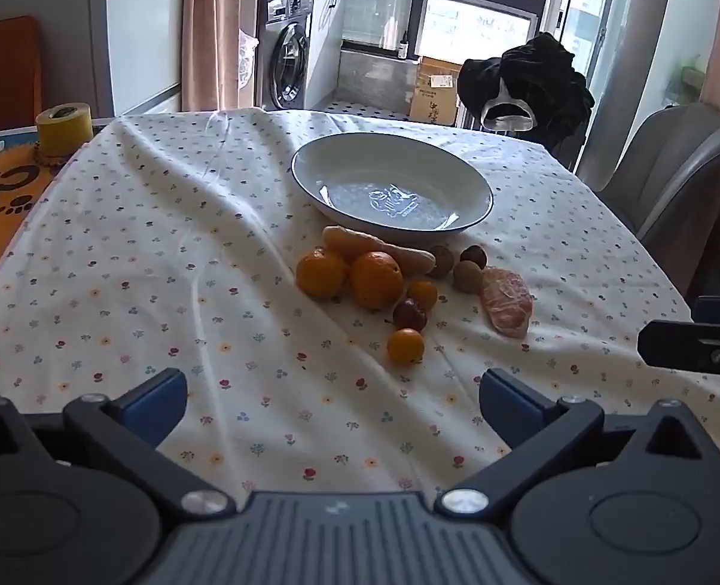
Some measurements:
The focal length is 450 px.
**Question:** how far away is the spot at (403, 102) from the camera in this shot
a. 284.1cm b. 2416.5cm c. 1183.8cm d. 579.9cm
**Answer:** a

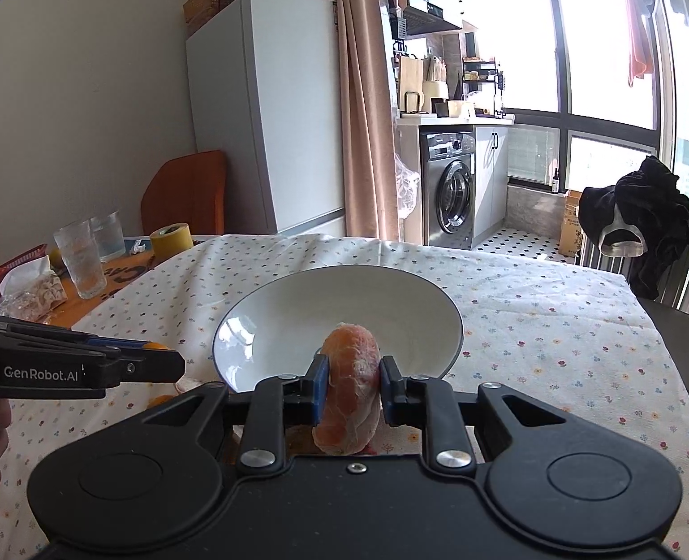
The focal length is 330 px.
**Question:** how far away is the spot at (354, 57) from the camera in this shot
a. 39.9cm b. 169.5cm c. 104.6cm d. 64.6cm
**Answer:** c

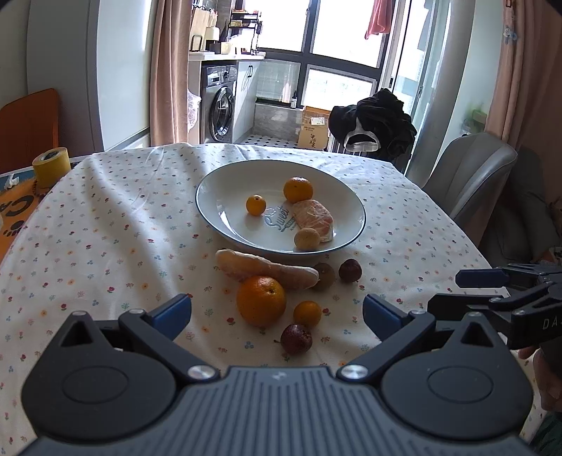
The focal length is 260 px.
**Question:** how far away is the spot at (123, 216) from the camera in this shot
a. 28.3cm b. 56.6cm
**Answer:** a

